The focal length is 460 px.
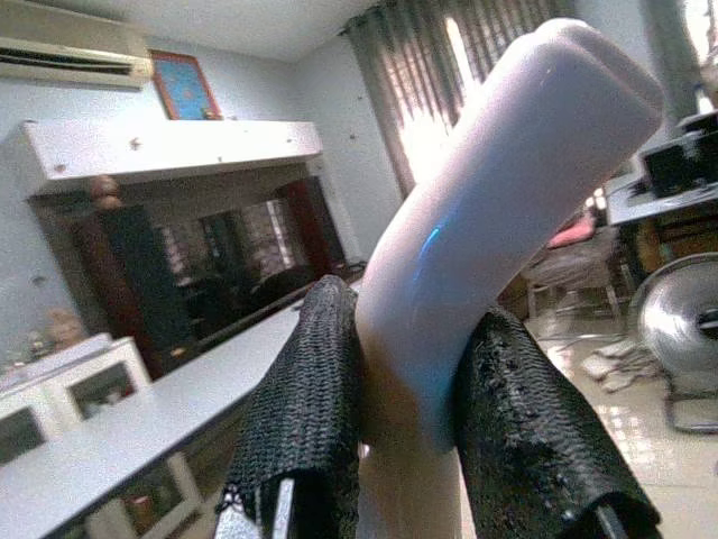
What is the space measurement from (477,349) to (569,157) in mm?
33

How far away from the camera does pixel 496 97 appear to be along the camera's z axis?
69 mm

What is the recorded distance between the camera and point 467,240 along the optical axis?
7.0 centimetres

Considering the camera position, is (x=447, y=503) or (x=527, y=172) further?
(x=447, y=503)

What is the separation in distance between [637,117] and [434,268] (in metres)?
0.038

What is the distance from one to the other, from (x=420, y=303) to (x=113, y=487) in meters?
0.984

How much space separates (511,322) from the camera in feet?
0.263

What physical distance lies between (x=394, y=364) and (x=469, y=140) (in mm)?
38

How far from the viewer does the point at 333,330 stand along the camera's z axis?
0.080 meters

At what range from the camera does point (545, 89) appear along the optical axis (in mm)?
66

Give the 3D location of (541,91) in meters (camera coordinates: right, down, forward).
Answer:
(0.027, -0.026, 0.066)

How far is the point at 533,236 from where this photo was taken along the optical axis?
7.5cm

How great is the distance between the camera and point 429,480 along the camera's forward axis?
85mm

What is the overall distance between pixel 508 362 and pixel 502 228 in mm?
20

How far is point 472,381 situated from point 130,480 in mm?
991

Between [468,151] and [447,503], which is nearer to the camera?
[468,151]

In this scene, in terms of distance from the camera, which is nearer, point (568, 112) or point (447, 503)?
point (568, 112)

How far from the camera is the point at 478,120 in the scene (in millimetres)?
70

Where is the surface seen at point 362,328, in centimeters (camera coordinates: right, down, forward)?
(0.1, 1.1, 8.2)

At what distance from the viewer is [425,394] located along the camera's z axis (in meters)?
0.076

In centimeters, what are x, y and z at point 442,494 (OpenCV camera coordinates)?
(1.6, 4.3, 8.7)
